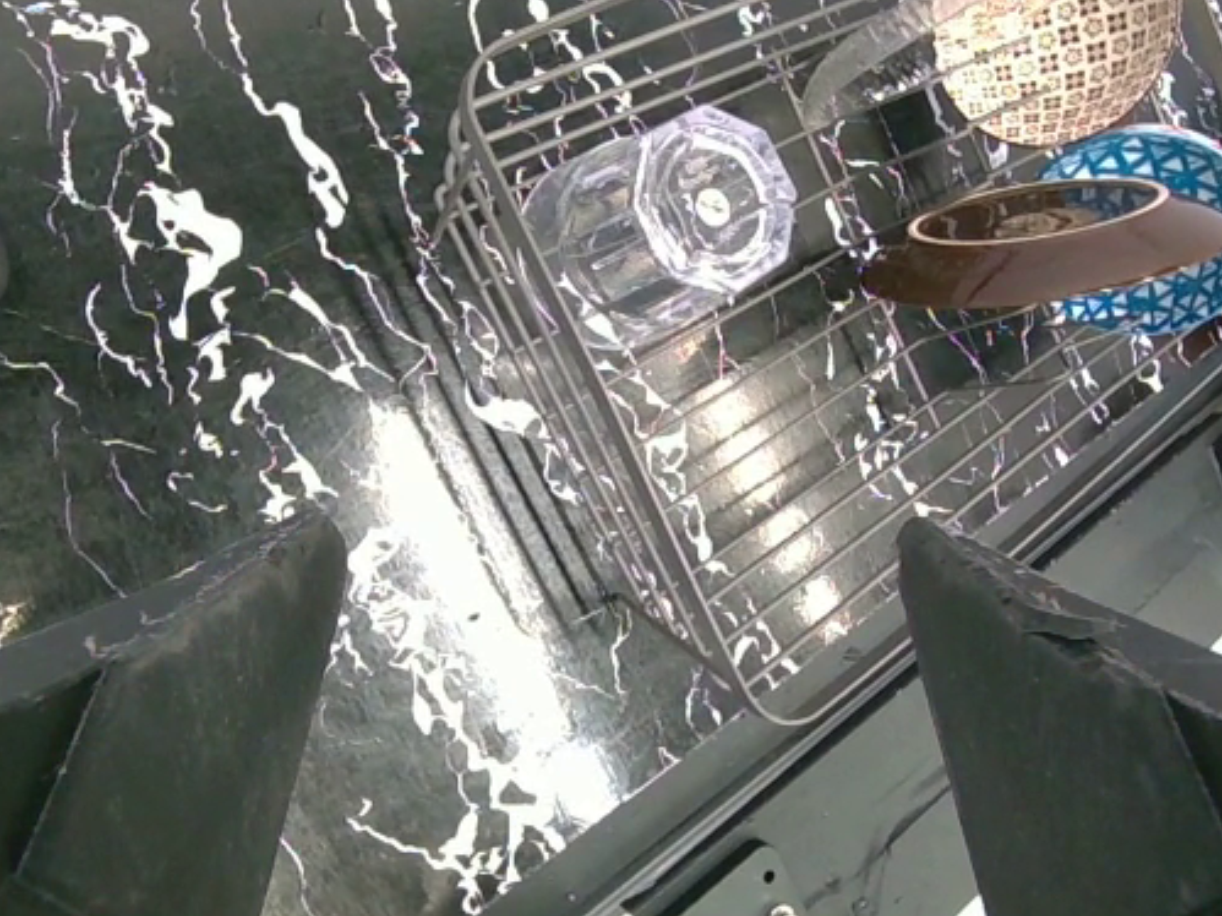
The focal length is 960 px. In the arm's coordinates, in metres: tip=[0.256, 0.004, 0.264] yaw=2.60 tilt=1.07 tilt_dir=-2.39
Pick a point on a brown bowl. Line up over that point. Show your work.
Brown bowl: pixel (1034, 243)
Where the gripper would land: (344, 543)
Gap right in the image ≈ 0.243 m
Gap up in the image ≈ 0.123 m
Image right, in the arm's axes = (cos(yaw), sin(yaw)) = (cos(2.60), sin(2.60)) = (-0.857, 0.516)
Image up, in the arm's axes = (-sin(yaw), cos(yaw)) = (-0.516, -0.857)
Move = gap right * image right + gap up * image up = 0.243 * (-0.857, 0.516) + 0.123 * (-0.516, -0.857) = (-0.272, 0.020) m
New position = tip + move = (0.256, 0.004) + (-0.272, 0.020) = (-0.016, 0.024) m
Distance to move = sqrt((-0.272)^2 + 0.020^2) = 0.273 m
Lined up to begin with (within 0.02 m)? 0.273 >= 0.02, so no
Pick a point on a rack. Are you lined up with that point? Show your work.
Rack: pixel (740, 464)
Where the gripper would land: (344, 543)
Gap right in the image ≈ 0.183 m
Gap up in the image ≈ 0.040 m
Image right, in the arm's axes = (cos(yaw), sin(yaw)) = (cos(2.60), sin(2.60)) = (-0.857, 0.516)
Image up, in the arm's axes = (-sin(yaw), cos(yaw)) = (-0.516, -0.857)
Move = gap right * image right + gap up * image up = 0.183 * (-0.857, 0.516) + 0.040 * (-0.516, -0.857) = (-0.177, 0.060) m
New position = tip + move = (0.256, 0.004) + (-0.177, 0.060) = (0.079, 0.064) m
Distance to move = sqrt((-0.177)^2 + 0.060^2) = 0.187 m
Lined up (within 0.02 m)? 0.187 >= 0.02, so no
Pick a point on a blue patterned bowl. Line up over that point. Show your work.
Blue patterned bowl: pixel (1191, 165)
Where the gripper would land: (344, 543)
Gap right in the image ≈ 0.357 m
Gap up in the image ≈ 0.180 m
Image right, in the arm's axes = (cos(yaw), sin(yaw)) = (cos(2.60), sin(2.60)) = (-0.857, 0.516)
Image up, in the arm's axes = (-sin(yaw), cos(yaw)) = (-0.516, -0.857)
Move = gap right * image right + gap up * image up = 0.357 * (-0.857, 0.516) + 0.180 * (-0.516, -0.857) = (-0.399, 0.030) m
New position = tip + move = (0.256, 0.004) + (-0.399, 0.030) = (-0.143, 0.034) m
Distance to move = sqrt((-0.399)^2 + 0.030^2) = 0.400 m
Lined up to begin with (within 0.02 m)? 0.400 >= 0.02, so no
